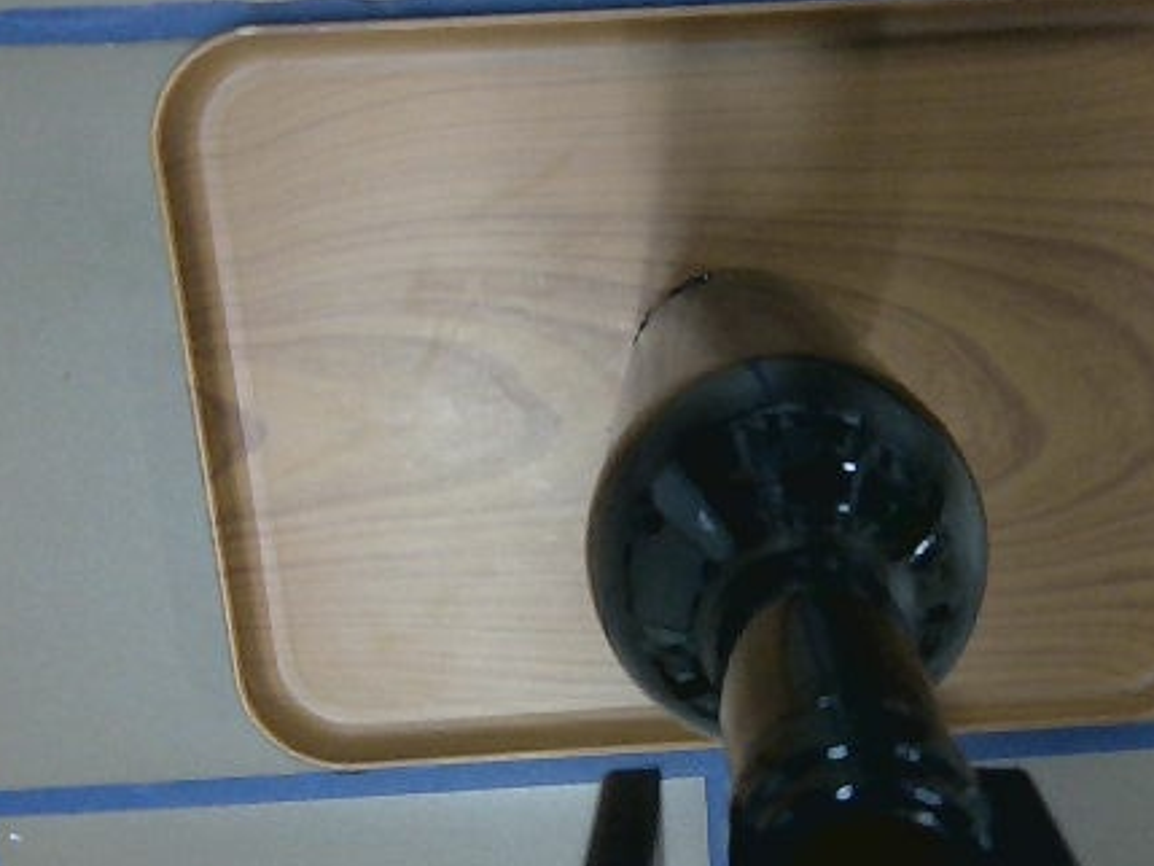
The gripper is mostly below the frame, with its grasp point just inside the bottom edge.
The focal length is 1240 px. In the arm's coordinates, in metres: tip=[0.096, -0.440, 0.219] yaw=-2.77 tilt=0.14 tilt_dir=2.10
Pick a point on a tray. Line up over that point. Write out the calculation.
Tray: at (429, 216)
Where the gripper would land: (811, 843)
Offset right in the picture ≈ -0.088 m
Offset up in the picture ≈ 0.059 m
Picture right, in the arm's axes = (cos(yaw), sin(yaw)) = (cos(-2.77), sin(-2.77)) = (-0.932, -0.363)
Picture up, in the arm's axes = (-sin(yaw), cos(yaw)) = (0.363, -0.932)
Move = offset right × picture right + offset up × picture up = -0.088 × (-0.932, -0.363) + 0.059 × (0.363, -0.932) = (0.103, -0.023) m
Target = tip + move = (0.096, -0.440) + (0.103, -0.023) = (0.199, -0.463) m
Distance to move = √(0.103² + (-0.023)²) = 0.106 m
Lined up to begin with (within 0.02 m)? 0.106 ≥ 0.02, so no
